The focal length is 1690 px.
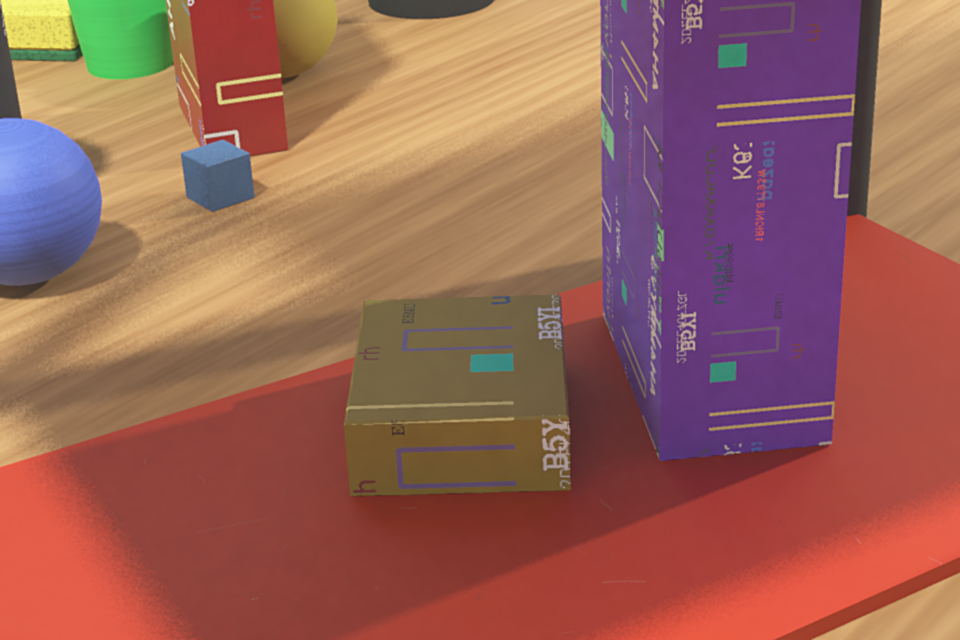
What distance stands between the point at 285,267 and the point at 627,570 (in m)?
0.254

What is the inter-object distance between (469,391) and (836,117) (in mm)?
139

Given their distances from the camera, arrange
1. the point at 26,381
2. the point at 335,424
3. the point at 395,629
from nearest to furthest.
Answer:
1. the point at 395,629
2. the point at 335,424
3. the point at 26,381

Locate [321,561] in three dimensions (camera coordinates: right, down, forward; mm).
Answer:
(-47, 71, 498)

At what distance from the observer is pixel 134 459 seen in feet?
1.812

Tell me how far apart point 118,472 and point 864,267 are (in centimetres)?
29.6

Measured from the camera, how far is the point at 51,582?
494mm

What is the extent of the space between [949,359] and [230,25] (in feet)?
1.184

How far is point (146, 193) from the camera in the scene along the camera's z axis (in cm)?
76.4

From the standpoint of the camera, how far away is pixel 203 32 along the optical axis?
0.764m

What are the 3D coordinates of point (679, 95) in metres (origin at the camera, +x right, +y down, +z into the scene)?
(0.057, -0.064, 0.481)

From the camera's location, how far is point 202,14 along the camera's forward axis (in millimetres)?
760

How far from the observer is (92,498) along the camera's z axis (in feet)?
1.749

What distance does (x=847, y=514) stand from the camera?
0.508 m

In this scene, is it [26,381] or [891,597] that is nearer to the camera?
[891,597]

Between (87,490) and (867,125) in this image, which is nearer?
(87,490)

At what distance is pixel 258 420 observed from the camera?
57.1 centimetres

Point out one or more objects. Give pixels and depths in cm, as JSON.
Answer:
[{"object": "box", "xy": [459, 397], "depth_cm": 52.5}]
